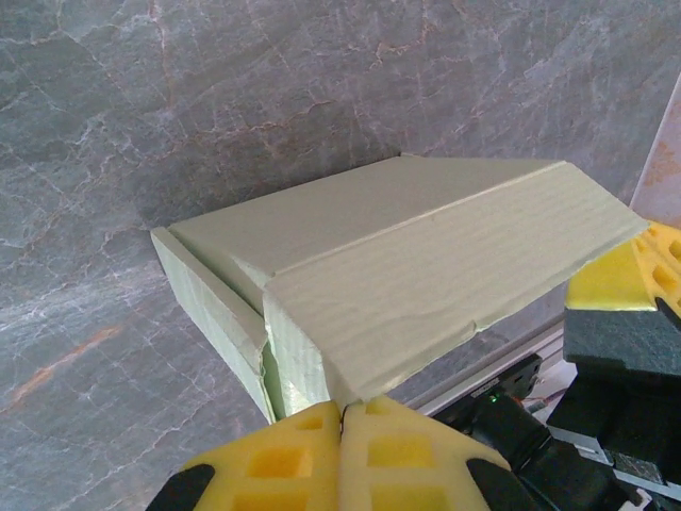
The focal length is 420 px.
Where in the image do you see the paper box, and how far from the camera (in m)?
(425, 267), 0.118 m

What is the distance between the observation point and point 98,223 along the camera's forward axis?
7.02 inches

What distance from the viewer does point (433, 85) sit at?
246 mm

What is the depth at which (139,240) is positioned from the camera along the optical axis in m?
0.19

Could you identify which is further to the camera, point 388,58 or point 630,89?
point 630,89

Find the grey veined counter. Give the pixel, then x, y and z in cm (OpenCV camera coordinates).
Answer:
(161, 108), at (-7.2, -6.2, 17.3)

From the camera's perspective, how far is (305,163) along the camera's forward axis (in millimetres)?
222

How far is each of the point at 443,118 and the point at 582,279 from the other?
135 millimetres

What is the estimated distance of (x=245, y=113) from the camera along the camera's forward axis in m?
0.19

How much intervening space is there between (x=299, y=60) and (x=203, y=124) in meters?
0.05

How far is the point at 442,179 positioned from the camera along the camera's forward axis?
0.17 meters

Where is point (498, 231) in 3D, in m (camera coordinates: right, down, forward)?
(0.053, -0.008, 0.137)

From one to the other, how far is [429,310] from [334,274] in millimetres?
27

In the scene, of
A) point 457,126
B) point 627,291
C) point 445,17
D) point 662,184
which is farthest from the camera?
point 662,184

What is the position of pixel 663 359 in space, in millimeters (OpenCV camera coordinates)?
(127, 40, 160)

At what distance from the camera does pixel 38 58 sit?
0.14 m

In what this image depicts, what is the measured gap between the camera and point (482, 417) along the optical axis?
45.4cm

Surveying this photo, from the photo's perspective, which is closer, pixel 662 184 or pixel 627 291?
pixel 627 291

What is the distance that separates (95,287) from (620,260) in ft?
0.73
